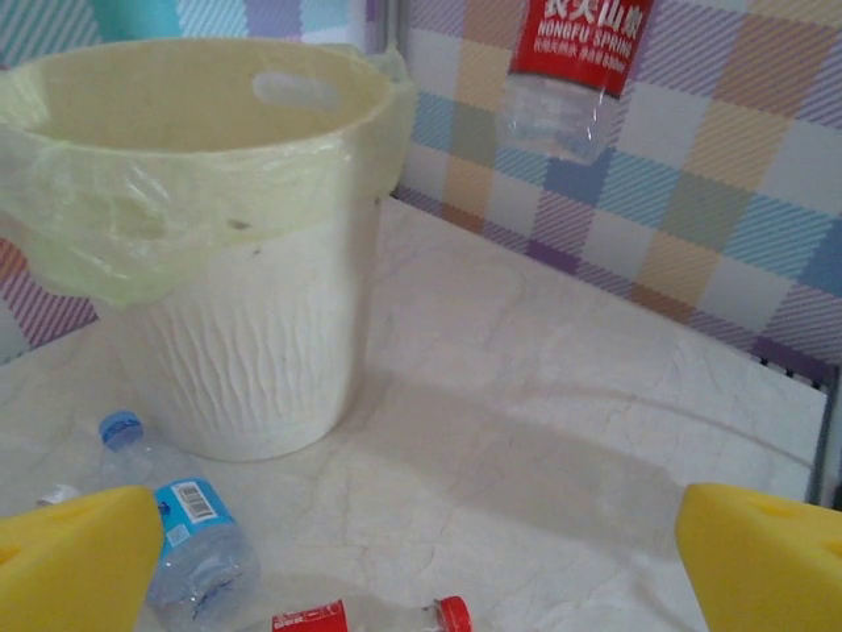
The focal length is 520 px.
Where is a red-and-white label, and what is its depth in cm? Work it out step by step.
Position in the image: (583, 42)
Edge pixels: (522, 23), (635, 49)
Apparent size = sqrt((635 - 522)**2 + (49 - 23)**2) = 116 px
True size ~ 5.8 cm
Depth = focal length * true size / apparent size = 520 * 5.8 / 116 = 26.0 cm
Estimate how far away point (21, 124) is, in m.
0.33
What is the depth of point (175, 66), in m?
0.45
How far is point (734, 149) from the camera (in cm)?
60.8
